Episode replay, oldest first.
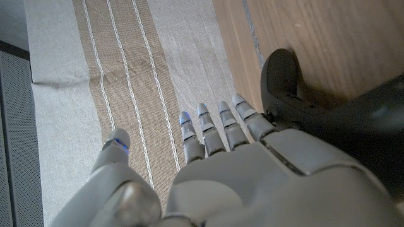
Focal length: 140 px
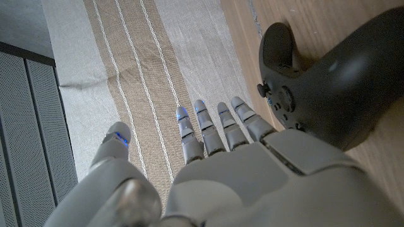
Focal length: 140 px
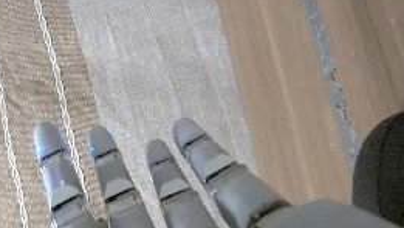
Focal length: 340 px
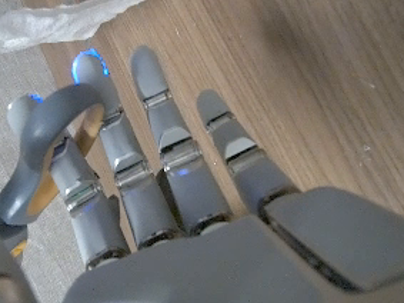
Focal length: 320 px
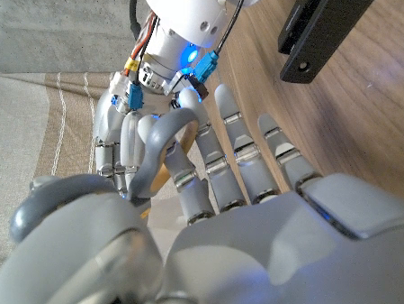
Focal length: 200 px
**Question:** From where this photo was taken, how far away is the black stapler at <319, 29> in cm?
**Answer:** 17.0 cm

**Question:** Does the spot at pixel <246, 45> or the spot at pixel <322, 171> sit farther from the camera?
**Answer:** The spot at pixel <246, 45>

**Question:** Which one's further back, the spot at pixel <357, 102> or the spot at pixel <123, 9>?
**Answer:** The spot at pixel <123, 9>

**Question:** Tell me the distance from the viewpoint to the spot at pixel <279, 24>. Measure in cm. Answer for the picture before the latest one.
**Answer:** 22.4 cm

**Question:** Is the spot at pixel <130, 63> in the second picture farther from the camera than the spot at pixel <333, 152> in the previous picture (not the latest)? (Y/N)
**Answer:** Y

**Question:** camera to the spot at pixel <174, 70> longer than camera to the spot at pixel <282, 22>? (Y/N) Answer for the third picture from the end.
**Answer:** Y

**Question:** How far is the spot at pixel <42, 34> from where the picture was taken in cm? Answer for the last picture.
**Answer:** 77.6 cm

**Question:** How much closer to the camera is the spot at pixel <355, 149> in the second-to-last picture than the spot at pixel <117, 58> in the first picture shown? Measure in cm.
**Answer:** 35.4 cm

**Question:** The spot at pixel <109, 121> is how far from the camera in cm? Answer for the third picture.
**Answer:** 55.3 cm

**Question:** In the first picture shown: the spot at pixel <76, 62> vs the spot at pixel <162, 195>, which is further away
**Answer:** The spot at pixel <76, 62>

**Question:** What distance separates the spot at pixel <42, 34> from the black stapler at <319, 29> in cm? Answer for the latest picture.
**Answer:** 97.4 cm

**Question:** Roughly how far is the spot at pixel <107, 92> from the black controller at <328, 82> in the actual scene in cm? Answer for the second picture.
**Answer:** 71.7 cm

